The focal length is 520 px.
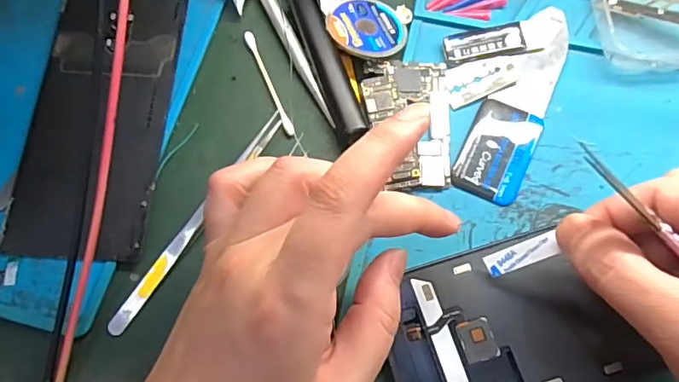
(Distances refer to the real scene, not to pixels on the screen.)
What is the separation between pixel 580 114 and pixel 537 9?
69 mm

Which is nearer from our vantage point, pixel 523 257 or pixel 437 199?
pixel 523 257

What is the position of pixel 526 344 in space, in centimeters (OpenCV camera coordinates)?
(8.4, 6.9, 23.2)

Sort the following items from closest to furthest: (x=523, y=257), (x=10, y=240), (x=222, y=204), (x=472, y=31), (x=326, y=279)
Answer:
(x=326, y=279), (x=222, y=204), (x=523, y=257), (x=10, y=240), (x=472, y=31)

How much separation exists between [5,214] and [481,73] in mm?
264

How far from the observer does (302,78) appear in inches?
11.39

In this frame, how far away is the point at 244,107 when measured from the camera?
291 millimetres

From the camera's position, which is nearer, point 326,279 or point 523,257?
point 326,279

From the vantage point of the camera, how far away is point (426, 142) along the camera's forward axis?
10.72 inches

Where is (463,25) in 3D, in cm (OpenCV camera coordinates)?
(7.2, -9.6, 29.8)

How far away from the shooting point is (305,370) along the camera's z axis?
0.565 ft

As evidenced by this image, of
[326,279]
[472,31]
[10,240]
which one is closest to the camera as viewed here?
[326,279]

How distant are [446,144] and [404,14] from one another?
0.09 metres

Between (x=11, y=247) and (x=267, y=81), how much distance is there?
6.23 inches

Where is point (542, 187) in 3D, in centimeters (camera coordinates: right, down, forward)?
(10.5, -0.2, 26.6)

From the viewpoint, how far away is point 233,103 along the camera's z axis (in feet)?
0.96

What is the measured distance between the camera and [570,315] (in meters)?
0.24

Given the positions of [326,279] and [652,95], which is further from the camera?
[652,95]

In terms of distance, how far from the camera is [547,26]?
29.3 cm

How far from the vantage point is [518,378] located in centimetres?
22.7

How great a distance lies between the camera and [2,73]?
29.5 centimetres

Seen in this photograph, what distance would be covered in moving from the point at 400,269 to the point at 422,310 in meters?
0.04

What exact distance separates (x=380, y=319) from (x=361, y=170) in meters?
0.06
